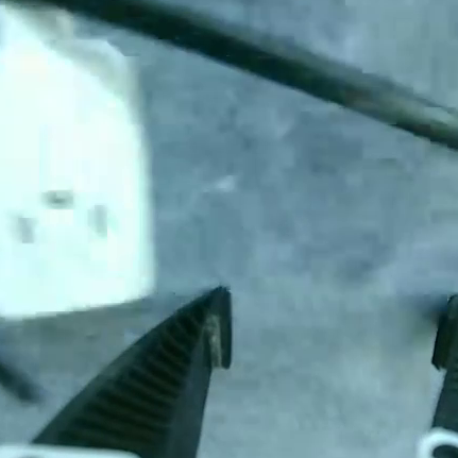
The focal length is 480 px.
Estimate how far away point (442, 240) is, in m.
0.116
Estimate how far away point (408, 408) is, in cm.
13.0
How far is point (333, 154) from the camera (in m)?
0.109
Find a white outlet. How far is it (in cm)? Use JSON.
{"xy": [47, 172], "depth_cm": 10.7}
